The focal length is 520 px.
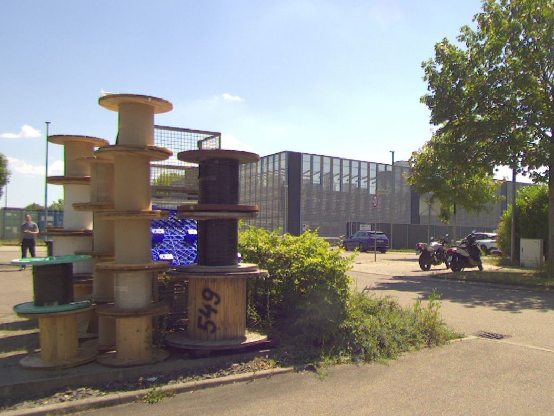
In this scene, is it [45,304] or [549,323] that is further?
[549,323]

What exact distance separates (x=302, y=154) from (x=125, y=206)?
46.5 m

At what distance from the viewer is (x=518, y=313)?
9241mm

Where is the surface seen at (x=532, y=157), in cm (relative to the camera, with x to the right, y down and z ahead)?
(745, -142, 1477)

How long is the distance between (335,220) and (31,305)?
48770mm

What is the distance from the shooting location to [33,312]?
561 centimetres

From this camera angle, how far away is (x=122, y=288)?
19.0 feet

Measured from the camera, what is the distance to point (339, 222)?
2118 inches

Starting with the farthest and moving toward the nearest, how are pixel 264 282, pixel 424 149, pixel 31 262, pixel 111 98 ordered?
pixel 424 149 → pixel 264 282 → pixel 111 98 → pixel 31 262

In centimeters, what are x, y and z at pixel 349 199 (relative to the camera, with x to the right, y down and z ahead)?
(765, -86, 5464)

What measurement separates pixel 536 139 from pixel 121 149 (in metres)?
13.9

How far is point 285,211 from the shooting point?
5070cm

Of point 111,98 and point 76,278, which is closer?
point 111,98

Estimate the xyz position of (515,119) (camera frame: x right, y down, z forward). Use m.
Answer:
(8.02, -2.85, 17.10)

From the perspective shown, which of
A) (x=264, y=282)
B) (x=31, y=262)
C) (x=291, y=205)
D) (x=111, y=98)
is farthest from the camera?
(x=291, y=205)

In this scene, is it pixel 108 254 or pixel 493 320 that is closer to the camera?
pixel 108 254

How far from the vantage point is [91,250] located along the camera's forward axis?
20.7 feet

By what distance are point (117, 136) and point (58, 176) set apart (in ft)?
5.23

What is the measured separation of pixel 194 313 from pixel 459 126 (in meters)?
12.9

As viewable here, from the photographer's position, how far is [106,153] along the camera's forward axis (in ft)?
19.7

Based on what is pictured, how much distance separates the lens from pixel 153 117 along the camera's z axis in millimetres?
6145

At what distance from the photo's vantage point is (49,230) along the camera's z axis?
7.13m

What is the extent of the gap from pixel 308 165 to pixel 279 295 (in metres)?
45.1
